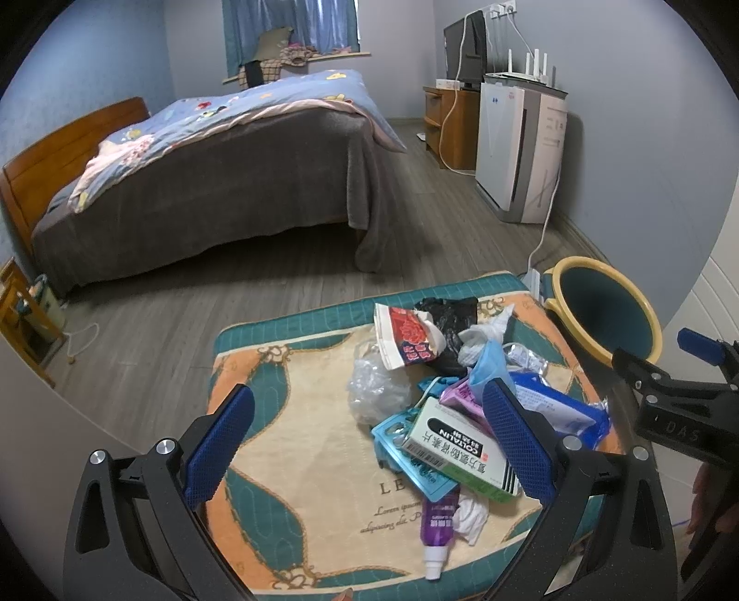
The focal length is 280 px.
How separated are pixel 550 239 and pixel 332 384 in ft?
3.463

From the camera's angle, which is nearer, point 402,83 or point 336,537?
point 336,537

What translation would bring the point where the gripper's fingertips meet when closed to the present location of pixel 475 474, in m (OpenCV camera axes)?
(0.095, 0.116, 0.078)

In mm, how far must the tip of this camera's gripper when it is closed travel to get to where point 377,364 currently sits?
174

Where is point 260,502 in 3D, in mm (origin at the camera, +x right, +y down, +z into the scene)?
(-120, 215, 239)

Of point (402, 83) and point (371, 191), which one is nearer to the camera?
point (371, 191)

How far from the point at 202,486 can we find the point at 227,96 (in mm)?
2363

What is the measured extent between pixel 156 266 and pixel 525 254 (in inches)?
55.42

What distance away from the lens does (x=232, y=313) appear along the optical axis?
2.546 ft

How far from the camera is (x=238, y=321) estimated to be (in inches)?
29.65

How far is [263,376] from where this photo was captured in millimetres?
359

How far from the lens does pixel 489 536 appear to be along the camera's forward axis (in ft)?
0.647

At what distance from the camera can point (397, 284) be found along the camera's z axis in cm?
81.8

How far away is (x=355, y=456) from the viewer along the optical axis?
282mm

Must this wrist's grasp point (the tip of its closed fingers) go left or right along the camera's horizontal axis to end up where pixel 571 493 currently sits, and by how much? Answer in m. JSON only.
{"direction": "right", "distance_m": 0.049}

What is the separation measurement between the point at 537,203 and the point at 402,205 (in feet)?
1.922

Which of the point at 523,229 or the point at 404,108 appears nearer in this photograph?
the point at 523,229

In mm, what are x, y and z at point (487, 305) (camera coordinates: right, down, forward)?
(179, 0, 410)

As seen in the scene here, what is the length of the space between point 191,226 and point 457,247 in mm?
907

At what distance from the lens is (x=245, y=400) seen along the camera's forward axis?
9.8cm

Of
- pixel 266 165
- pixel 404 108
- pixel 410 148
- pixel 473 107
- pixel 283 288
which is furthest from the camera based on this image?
pixel 404 108

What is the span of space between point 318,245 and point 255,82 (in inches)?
103.29

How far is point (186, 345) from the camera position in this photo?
69.8 cm

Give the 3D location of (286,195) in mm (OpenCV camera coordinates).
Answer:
(-236, -308, 736)

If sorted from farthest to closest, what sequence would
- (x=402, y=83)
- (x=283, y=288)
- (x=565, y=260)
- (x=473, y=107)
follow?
(x=402, y=83) → (x=473, y=107) → (x=283, y=288) → (x=565, y=260)

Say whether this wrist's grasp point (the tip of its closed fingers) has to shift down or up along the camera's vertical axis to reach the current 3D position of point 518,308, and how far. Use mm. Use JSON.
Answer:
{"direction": "up", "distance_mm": 30}

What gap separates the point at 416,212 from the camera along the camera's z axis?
1125 mm
